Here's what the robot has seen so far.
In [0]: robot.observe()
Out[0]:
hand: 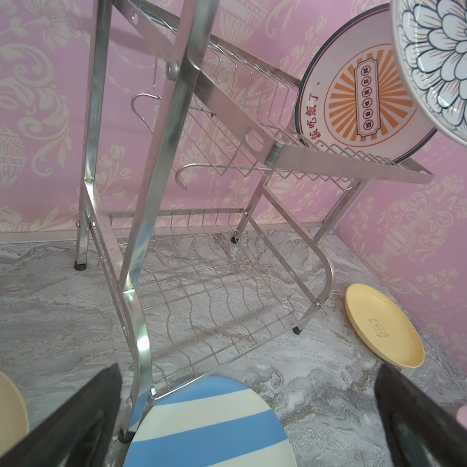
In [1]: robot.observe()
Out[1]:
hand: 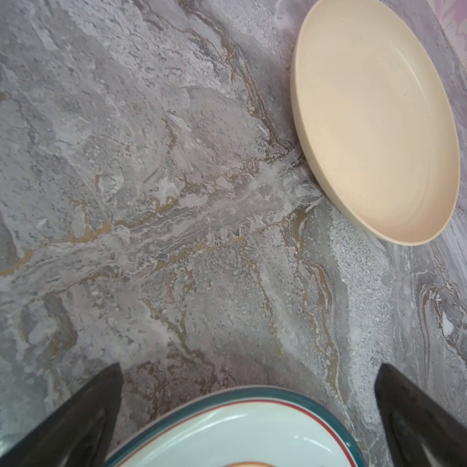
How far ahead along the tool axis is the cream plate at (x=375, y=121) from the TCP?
The approach-axis offset between the TCP and the cream plate at (x=375, y=121) is 197 mm.

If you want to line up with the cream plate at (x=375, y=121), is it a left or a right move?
Relative to the end effector, the cream plate at (x=375, y=121) falls on the right.

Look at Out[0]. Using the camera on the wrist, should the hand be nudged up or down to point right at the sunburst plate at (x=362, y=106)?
From the wrist cam's viewpoint, getting the tool on the sunburst plate at (x=362, y=106) means going up.

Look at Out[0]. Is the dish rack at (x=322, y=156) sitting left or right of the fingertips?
For alignment with the dish rack at (x=322, y=156), the direction of travel is right.

